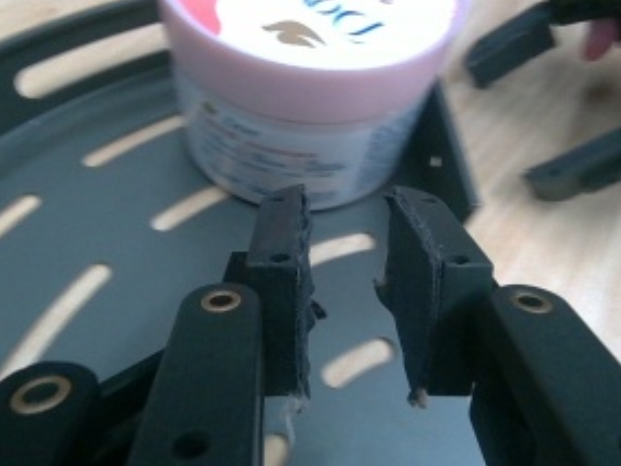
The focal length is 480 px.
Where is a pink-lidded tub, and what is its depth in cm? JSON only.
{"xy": [311, 71], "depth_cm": 12.4}
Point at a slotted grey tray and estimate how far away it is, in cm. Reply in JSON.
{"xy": [5, 311], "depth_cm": 15.0}
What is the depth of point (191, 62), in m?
0.137
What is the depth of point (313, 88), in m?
0.128
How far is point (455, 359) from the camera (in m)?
0.081
